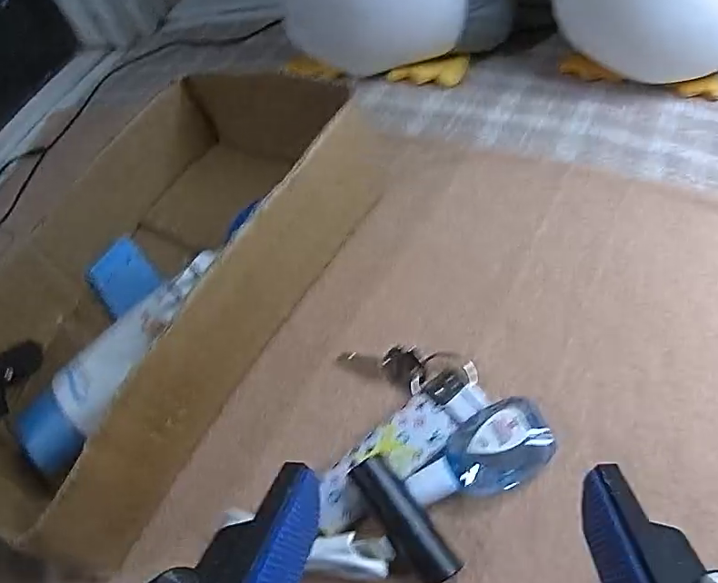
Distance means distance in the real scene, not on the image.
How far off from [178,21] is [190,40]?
0.079 m

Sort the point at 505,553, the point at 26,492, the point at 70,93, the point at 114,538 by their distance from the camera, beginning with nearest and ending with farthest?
the point at 505,553, the point at 114,538, the point at 26,492, the point at 70,93

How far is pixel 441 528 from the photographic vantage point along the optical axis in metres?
0.193

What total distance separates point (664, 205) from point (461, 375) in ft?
0.441

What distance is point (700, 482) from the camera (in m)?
0.167

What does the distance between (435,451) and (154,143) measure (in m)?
0.275

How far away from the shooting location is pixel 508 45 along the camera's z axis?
36.3 centimetres

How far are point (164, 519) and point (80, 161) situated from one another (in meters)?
0.376

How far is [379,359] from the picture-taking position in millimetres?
243

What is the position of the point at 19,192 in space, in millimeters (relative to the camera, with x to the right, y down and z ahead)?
(-353, -105, 495)

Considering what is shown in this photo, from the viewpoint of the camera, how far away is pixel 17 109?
586 millimetres

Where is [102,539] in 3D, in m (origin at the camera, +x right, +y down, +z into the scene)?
(-0.115, 0.103, 0.208)

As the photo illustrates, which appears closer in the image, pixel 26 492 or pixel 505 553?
pixel 505 553

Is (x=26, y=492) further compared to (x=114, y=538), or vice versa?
(x=26, y=492)

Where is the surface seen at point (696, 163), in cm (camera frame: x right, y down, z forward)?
(17.6, -7.2, 25.3)

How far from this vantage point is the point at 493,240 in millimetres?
263

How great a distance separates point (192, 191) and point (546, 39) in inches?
10.51

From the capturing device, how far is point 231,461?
0.787 feet

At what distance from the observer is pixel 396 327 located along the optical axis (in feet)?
0.827

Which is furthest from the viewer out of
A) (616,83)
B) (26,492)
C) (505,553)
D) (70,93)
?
(70,93)

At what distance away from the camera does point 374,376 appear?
0.241 meters

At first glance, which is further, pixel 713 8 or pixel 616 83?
pixel 616 83

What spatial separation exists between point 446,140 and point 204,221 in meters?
0.154
